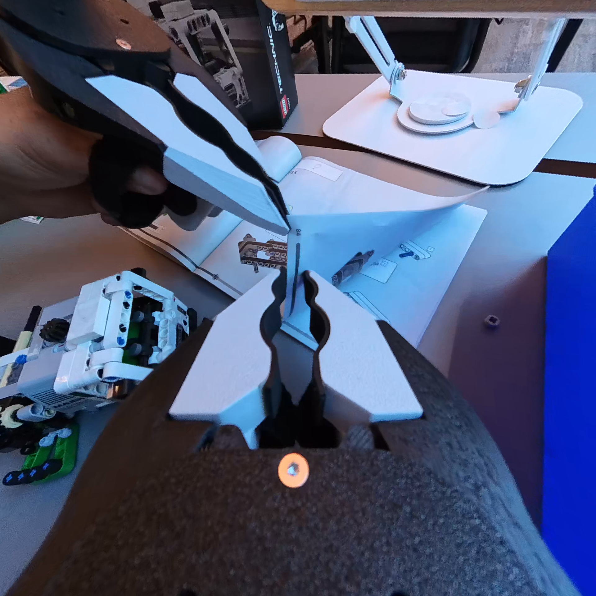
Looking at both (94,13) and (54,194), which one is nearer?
(94,13)

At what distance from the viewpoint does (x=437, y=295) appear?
181mm

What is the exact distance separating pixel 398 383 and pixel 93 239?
0.361 metres

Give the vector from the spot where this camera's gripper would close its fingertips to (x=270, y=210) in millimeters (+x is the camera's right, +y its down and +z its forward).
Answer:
(-13, -30, -24)

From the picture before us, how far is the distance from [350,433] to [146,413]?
2.02 inches

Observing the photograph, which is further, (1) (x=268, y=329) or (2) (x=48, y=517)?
(2) (x=48, y=517)

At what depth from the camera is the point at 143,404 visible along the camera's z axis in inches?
2.59

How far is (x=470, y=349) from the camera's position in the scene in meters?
0.161

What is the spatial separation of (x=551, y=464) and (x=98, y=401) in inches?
9.70

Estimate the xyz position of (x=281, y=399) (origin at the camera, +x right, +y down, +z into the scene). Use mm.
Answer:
(-11, 68, 166)

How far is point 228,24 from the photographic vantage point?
10.11 inches

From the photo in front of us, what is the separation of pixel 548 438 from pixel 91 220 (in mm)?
463

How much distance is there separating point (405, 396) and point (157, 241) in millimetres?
255

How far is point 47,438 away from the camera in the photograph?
16.5 centimetres

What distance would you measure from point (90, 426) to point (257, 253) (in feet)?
0.595

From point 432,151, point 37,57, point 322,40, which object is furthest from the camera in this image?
point 322,40

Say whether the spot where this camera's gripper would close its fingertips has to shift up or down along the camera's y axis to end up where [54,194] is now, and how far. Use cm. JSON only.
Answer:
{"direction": "up", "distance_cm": 5.1}

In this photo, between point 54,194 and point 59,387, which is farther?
point 54,194

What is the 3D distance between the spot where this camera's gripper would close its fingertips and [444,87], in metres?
0.332

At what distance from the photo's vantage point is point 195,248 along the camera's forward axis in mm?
229

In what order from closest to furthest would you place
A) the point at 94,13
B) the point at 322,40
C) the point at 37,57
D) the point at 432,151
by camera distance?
the point at 37,57
the point at 94,13
the point at 432,151
the point at 322,40

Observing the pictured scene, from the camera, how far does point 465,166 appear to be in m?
0.235

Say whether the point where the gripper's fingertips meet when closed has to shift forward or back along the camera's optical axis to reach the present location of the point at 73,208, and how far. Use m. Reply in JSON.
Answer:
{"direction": "forward", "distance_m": 0.020}

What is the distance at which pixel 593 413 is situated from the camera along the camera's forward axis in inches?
4.08

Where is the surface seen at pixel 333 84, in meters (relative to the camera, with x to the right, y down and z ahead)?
(0.053, -0.315, 0.369)

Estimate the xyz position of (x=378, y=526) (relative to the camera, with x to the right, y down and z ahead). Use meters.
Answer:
(0.014, 0.039, 0.043)

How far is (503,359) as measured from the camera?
15.4 cm
